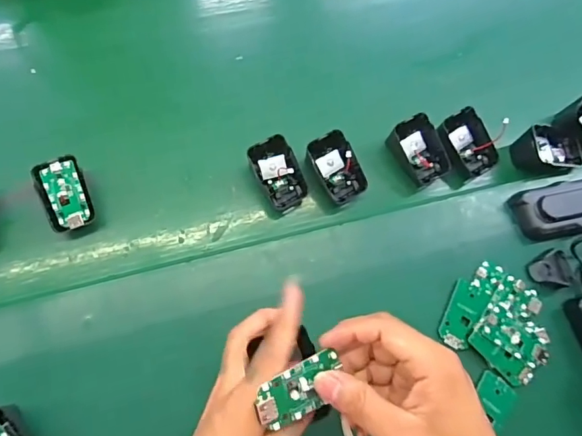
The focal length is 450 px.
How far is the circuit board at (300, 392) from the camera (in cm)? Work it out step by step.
Opposite edges: (255, 410), (342, 364)
Real size ≈ 6.2 cm
Apparent size = √((342 - 255)² + (410 - 364)²) = 98 px
Depth = focal length × real size / apparent size = 450 × 6.2 / 98 = 28.5 cm
